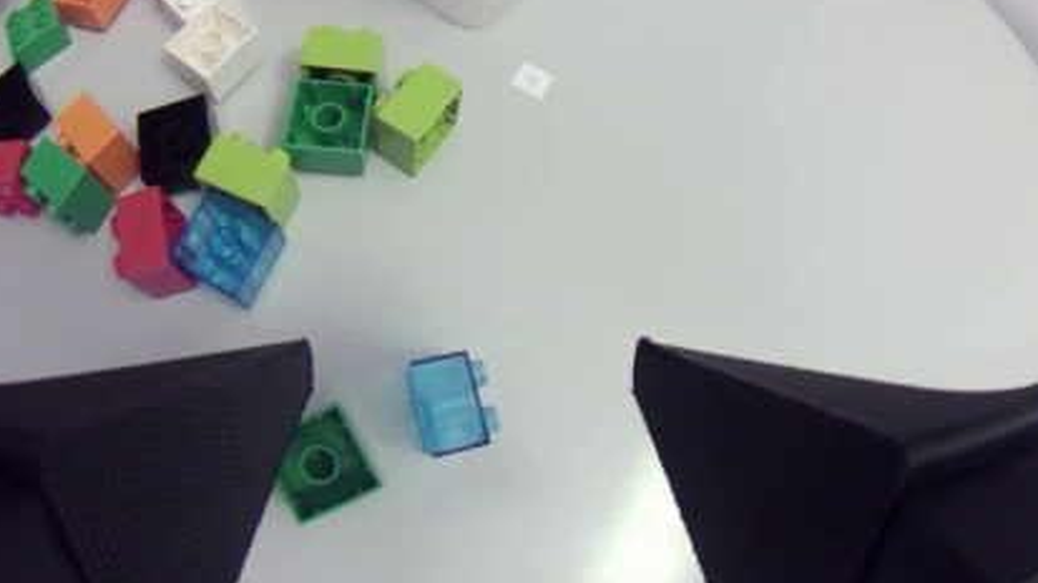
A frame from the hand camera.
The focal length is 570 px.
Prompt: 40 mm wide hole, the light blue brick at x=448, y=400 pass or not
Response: Yes

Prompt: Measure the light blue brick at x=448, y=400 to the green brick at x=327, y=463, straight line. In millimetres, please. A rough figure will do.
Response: Approx. 48 mm

